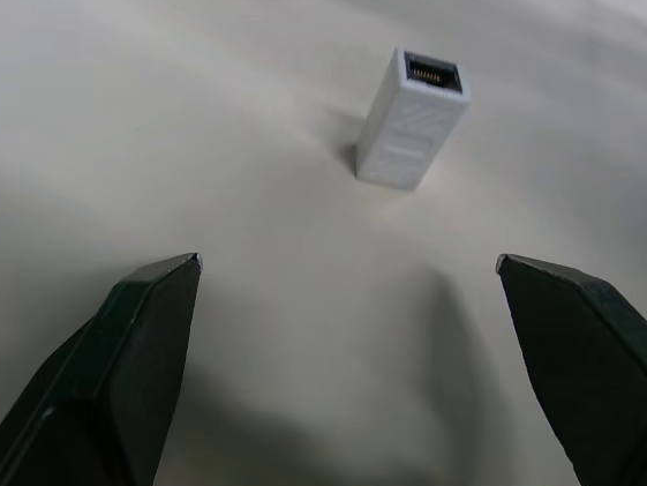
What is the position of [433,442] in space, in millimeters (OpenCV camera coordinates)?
(22, 40, 92)

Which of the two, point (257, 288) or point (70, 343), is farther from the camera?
point (257, 288)

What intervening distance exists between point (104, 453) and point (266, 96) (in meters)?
0.110

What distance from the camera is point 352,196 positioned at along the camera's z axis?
0.127 meters

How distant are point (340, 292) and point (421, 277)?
0.073ft

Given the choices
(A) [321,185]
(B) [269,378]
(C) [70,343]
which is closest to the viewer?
(C) [70,343]

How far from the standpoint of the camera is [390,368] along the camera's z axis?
0.099 meters

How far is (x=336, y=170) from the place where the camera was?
0.131 meters

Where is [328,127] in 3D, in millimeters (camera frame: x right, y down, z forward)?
(1, -35, 140)

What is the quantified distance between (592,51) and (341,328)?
21.3 cm

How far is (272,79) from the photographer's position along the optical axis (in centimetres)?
14.6

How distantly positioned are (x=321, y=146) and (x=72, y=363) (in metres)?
0.093

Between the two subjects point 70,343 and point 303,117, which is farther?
point 303,117

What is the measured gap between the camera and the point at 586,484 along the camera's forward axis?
7.2cm

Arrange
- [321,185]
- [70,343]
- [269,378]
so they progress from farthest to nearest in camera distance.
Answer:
[321,185], [269,378], [70,343]

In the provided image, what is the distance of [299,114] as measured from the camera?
140 mm

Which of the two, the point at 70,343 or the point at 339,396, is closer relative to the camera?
the point at 70,343

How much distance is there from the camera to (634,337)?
0.065 meters

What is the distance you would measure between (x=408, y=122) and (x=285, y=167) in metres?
0.035

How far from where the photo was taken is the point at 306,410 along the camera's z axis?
9.0 centimetres

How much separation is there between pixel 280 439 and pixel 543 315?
5.4cm

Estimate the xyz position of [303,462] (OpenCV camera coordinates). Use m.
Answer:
(-0.004, 0.041, 0.084)

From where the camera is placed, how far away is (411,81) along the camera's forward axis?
107 mm
